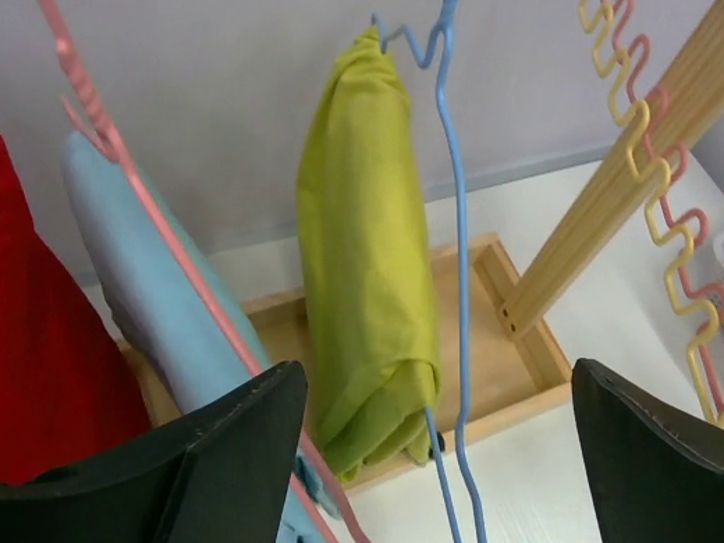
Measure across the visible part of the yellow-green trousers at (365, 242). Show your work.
Real size ≈ 32.0 cm
Opposite edges: (354, 40), (378, 463)
Size in the image = √((378 − 354)² + (463 − 40)²) = 424 px
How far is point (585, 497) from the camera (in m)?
0.632
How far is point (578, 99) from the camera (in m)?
0.796
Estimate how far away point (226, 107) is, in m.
0.550
